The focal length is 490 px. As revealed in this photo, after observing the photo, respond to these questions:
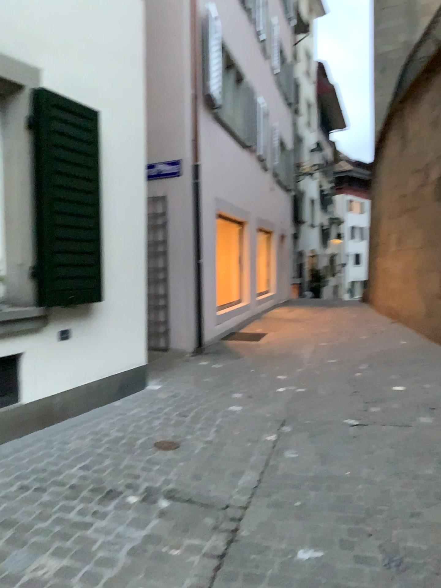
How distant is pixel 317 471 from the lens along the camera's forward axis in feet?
9.82

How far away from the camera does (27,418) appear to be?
3.51m

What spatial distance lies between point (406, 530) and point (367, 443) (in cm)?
109

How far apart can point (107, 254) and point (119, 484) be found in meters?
2.14

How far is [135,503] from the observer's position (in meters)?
2.59

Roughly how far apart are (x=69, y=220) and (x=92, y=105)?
108cm

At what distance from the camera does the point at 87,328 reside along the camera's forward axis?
412cm

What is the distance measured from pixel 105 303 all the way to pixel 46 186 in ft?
4.02

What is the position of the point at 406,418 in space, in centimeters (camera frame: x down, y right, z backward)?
(102, 146, -380)

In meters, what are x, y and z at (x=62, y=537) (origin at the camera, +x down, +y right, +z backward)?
(1.15, -0.73, -2.25)

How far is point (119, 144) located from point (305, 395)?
9.49ft

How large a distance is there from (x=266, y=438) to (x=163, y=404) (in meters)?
1.12

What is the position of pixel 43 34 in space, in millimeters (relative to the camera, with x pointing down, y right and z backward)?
(-1858, -1292, -3584)

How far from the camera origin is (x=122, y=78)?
4.52 metres

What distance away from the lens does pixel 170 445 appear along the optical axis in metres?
3.38

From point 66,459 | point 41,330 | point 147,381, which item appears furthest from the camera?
point 147,381

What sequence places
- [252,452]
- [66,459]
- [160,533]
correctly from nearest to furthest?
[160,533] → [66,459] → [252,452]

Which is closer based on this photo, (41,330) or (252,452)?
(252,452)

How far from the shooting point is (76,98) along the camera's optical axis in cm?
392

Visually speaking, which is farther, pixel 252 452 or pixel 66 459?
pixel 252 452

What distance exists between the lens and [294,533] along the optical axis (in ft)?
7.64

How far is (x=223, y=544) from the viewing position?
2.25m

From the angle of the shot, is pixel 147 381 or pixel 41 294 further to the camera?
pixel 147 381
